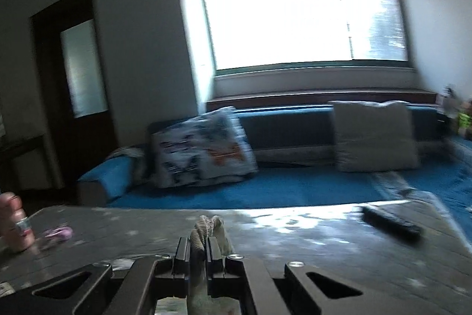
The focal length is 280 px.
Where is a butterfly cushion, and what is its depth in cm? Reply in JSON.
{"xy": [203, 150], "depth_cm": 179.4}
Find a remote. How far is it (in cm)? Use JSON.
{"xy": [378, 217], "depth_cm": 50.5}
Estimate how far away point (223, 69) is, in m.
2.669
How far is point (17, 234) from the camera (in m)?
0.606
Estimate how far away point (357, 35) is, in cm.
215.1
